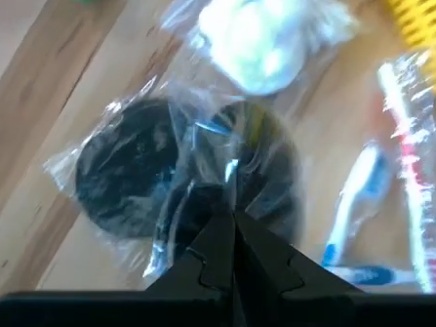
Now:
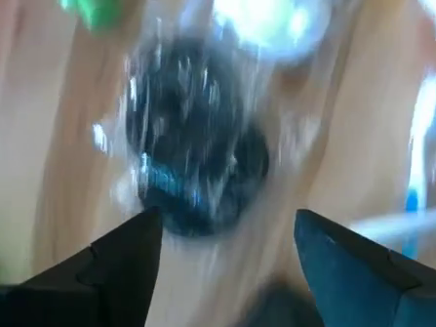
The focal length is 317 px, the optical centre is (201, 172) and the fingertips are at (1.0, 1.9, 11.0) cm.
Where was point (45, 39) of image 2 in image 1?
out of view
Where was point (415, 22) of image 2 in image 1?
[369, 94]
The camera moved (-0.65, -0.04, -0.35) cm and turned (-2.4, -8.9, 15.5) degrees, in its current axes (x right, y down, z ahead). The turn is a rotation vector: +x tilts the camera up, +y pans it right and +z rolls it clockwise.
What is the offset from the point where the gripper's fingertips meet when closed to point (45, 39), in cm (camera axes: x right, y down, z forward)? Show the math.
Same point in image 1: out of view, so can't triangulate
Depth by eye ≈ 21.8 cm
Right of the camera = (x - centre x) * depth / focal length = (45 - 201) * 21.8 / 317 = -10.7 cm
Down from the camera = (y - centre y) * depth / focal length = (39 - 172) * 21.8 / 317 = -9.1 cm
From the fingertips = (right, down, depth) - fingertips = (-10.7, -9.1, 21.8) - (1.0, 1.9, 11.0) = (-11.7, -11.0, 10.8) cm
Is that point where the fingertips would close? no
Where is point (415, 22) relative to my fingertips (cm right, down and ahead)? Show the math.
Same point in image 1: (369, 94)
Lens distortion: small
With the camera's turn undone = (369, 94) rotated by (2.4, 8.9, -15.5) degrees = (408, 17)
Parallax in x = 408 - 415 = -7 px, too small to triangulate
Depth by eye ≈ 20.1 cm
Right of the camera ≈ 13.8 cm
Down from the camera ≈ -9.6 cm
From the fingertips = (right, down, depth) - fingertips = (13.8, -9.6, 20.1) - (1.0, 1.9, 11.0) = (12.8, -11.5, 9.1) cm
Is that point where the fingertips would close? no
